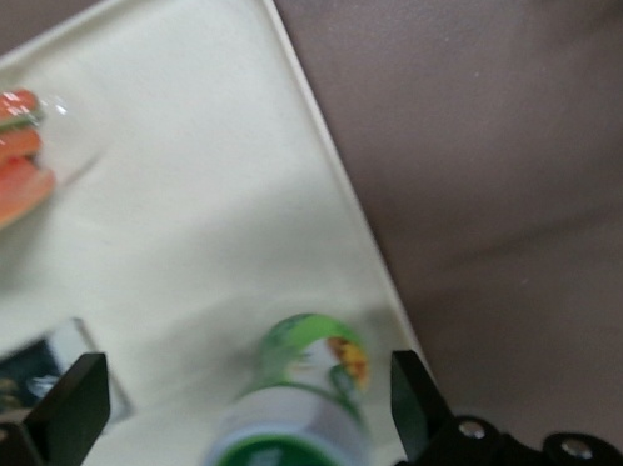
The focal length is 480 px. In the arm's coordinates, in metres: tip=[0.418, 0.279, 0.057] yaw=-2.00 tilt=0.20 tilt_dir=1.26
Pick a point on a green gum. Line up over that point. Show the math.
Green gum: at (299, 414)
Spot straight below the gripper: (293, 284)
Offset right in the picture: about 0.016 m
Offset up in the picture: about -0.016 m
Picture right, in the arm's axes = (cos(yaw), sin(yaw)) = (cos(-2.00), sin(-2.00)) = (-0.416, -0.909)
Picture up, in the arm's axes = (-sin(yaw), cos(yaw)) = (0.909, -0.416)
Move = offset right * picture right + offset up * picture up = 0.016 * (-0.416, -0.909) + (-0.016) * (0.909, -0.416) = (-0.021, -0.008) m
New position = tip + move = (0.418, 0.279) + (-0.021, -0.008) = (0.397, 0.271) m
Length of the move = sqrt((-0.021)^2 + (-0.008)^2) = 0.022 m
Already lined up (within 0.02 m)? 0.022 >= 0.02, so no
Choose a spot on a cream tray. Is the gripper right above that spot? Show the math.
Cream tray: at (192, 141)
Spot straight below the gripper: (293, 284)
Offset right in the picture: about -0.045 m
Offset up in the picture: about 0.065 m
Picture right, in the arm's axes = (cos(yaw), sin(yaw)) = (cos(-2.00), sin(-2.00)) = (-0.416, -0.909)
Picture up, in the arm's axes = (-sin(yaw), cos(yaw)) = (0.909, -0.416)
Move = offset right * picture right + offset up * picture up = -0.045 * (-0.416, -0.909) + 0.065 * (0.909, -0.416) = (0.078, 0.014) m
New position = tip + move = (0.418, 0.279) + (0.078, 0.014) = (0.496, 0.293) m
Length of the move = sqrt(0.078^2 + 0.014^2) = 0.079 m
Lined up (within 0.02 m)? 0.079 >= 0.02, so no
